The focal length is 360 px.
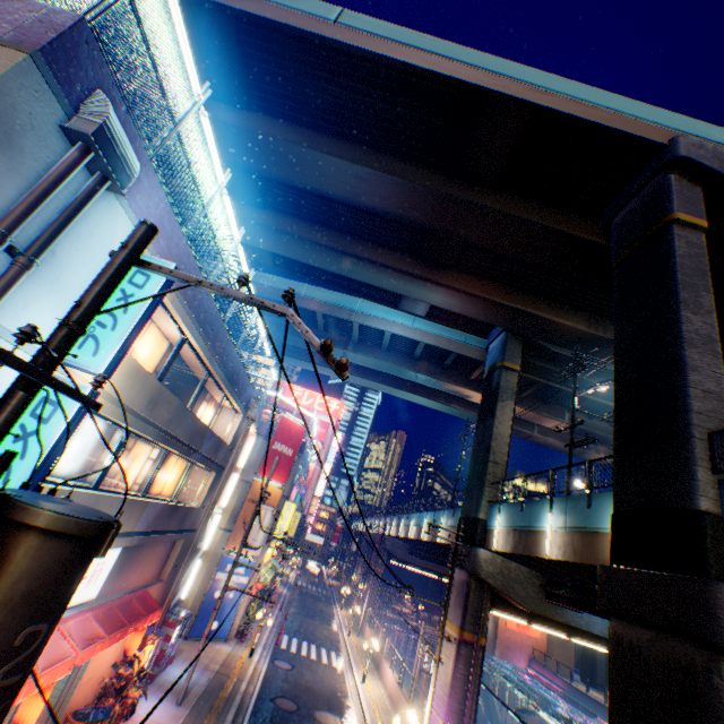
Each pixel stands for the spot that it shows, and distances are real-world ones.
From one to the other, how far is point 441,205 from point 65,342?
63.2 ft

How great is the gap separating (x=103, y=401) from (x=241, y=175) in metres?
20.2

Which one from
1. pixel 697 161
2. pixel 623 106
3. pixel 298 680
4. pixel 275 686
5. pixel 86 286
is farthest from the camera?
pixel 298 680

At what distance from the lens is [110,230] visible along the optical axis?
6.60 metres

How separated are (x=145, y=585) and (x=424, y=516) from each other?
2635cm

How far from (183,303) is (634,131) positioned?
758 inches

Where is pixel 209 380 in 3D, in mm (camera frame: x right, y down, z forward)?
(-6180, 758, 14703)

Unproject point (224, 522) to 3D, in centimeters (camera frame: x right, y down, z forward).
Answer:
(-855, 996, 2252)

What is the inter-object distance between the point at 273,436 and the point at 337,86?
20615 mm

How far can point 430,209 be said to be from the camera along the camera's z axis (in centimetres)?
1983

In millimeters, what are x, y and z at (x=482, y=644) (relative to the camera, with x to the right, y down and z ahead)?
(6412, 15021, 19266)

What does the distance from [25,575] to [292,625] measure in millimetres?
34841

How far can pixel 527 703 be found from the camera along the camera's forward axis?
140 feet

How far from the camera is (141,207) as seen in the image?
7.21 meters

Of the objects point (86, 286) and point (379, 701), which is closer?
point (86, 286)

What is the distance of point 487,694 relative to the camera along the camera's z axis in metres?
43.1

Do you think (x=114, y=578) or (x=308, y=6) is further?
(x=308, y=6)

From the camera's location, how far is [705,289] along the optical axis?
12555 mm

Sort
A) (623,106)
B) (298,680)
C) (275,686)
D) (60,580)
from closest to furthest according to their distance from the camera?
(60,580) < (623,106) < (275,686) < (298,680)

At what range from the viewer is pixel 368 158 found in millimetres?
19078

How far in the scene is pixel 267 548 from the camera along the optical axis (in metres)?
24.9

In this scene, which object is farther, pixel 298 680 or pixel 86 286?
pixel 298 680

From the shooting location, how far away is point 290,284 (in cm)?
3466
